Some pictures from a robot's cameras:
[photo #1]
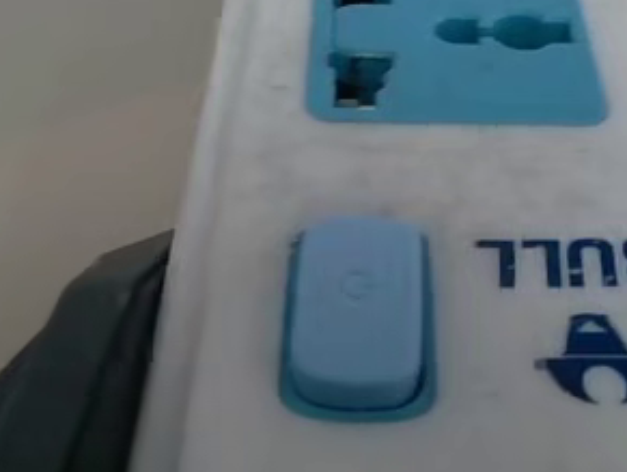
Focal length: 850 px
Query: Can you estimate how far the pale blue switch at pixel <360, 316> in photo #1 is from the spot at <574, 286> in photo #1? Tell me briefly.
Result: Roughly 1.9 cm.
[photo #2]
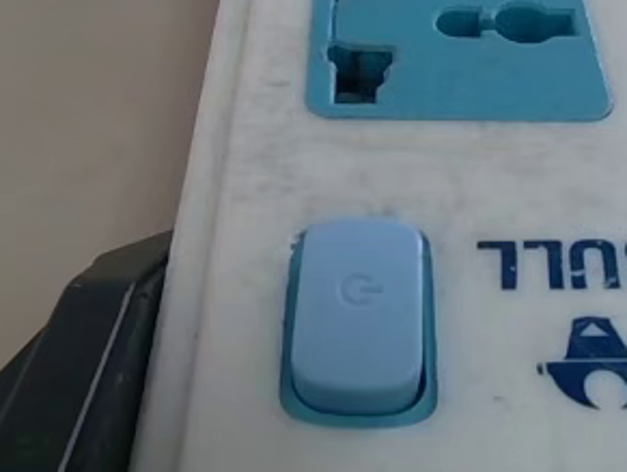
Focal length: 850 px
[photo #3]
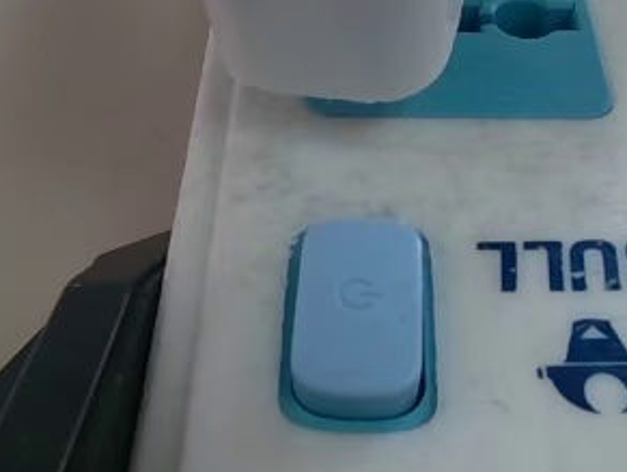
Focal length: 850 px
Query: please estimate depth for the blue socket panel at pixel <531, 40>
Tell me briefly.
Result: About 10.1 cm.
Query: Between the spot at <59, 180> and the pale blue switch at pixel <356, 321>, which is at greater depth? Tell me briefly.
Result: the spot at <59, 180>
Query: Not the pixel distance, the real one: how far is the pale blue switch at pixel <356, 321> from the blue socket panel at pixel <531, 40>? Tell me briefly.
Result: Around 4.6 cm.
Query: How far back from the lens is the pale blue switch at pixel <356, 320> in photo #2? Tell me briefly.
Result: Approximately 7.2 cm.
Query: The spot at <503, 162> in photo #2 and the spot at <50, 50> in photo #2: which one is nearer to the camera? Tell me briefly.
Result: Going with the spot at <503, 162> in photo #2.
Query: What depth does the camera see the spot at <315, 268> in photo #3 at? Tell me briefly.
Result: Around 7.9 cm.
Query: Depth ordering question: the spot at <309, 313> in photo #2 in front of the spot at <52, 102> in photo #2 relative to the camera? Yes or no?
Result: yes
